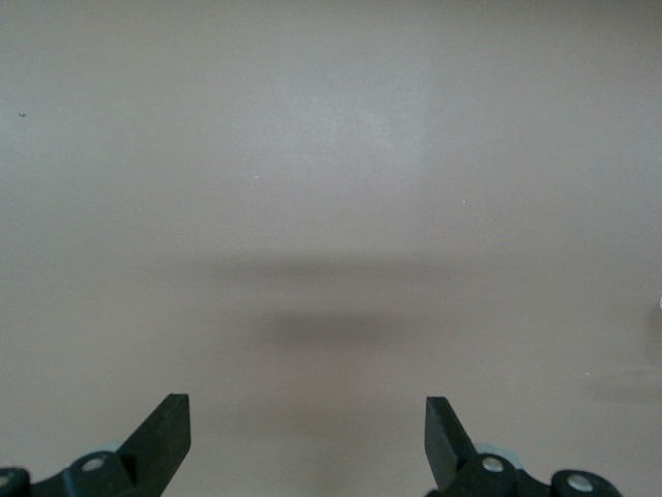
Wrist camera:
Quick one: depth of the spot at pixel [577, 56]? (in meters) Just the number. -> 0.492
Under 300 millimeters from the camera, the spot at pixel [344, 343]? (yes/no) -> No
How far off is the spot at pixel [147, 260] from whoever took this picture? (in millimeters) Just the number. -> 545
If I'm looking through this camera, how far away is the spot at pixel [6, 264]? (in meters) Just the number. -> 0.548
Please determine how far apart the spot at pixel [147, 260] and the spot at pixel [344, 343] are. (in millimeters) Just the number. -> 295
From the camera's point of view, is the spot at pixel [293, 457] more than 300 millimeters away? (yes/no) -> Yes
